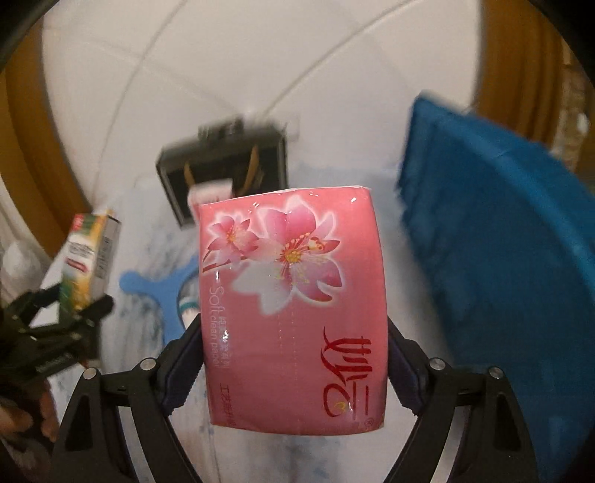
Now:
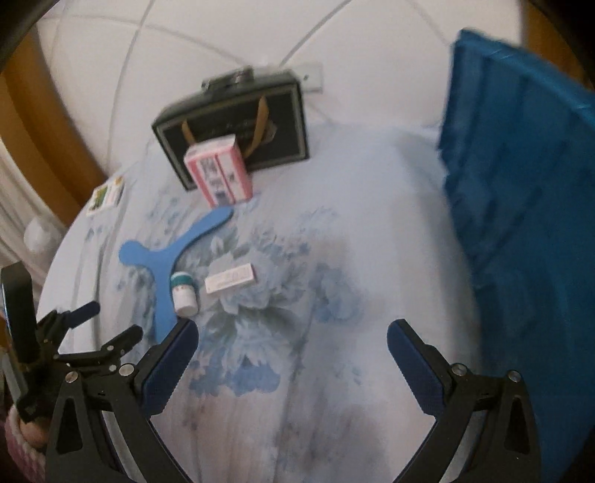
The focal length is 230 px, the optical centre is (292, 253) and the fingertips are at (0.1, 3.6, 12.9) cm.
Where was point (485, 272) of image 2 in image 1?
[435, 279]
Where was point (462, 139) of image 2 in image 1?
[415, 183]
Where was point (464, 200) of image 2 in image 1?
[419, 228]
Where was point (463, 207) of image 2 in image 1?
[419, 233]
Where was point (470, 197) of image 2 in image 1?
[423, 225]
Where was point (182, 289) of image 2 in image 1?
[189, 312]
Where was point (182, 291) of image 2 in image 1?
[190, 314]
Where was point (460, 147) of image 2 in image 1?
[414, 188]
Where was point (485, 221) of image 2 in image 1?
[433, 243]
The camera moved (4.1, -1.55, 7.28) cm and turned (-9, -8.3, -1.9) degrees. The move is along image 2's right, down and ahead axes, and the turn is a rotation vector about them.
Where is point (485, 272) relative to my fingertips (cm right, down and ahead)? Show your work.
Match in image 1: (435, 279)
Lens distortion: too large to triangulate
Estimated depth ≈ 17.3 cm
Right of the camera ≈ 19.7 cm
Down from the camera ≈ 1.9 cm
From the fingertips = (right, down, depth) - fingertips = (19.7, 1.9, 17.3) - (0.1, 3.6, 12.9) = (19.6, -1.7, 4.4) cm
Is that point where the fingertips would close? no
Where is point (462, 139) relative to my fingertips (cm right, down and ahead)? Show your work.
Match in image 1: (415, 183)
Lens distortion: too large to triangulate
Estimated depth ≈ 19.0 cm
Right of the camera ≈ 19.9 cm
Down from the camera ≈ -13.3 cm
From the fingertips = (right, down, depth) - fingertips = (19.9, -13.3, 19.0) - (0.1, 3.6, 12.9) = (19.8, -16.9, 6.1) cm
Is that point where the fingertips would close? no
